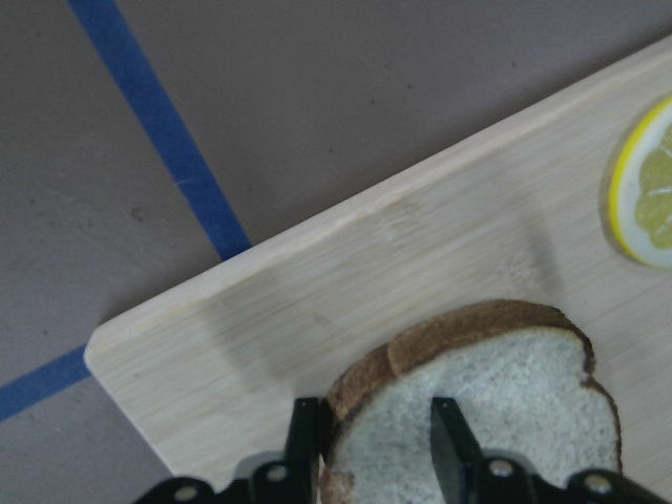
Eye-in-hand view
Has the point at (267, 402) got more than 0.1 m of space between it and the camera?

yes

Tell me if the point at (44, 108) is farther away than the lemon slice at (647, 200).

no

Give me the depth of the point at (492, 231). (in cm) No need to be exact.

about 15 cm

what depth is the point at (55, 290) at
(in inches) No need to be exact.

about 5 in

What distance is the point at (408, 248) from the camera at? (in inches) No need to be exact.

about 6 in

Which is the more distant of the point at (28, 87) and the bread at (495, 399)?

the bread at (495, 399)

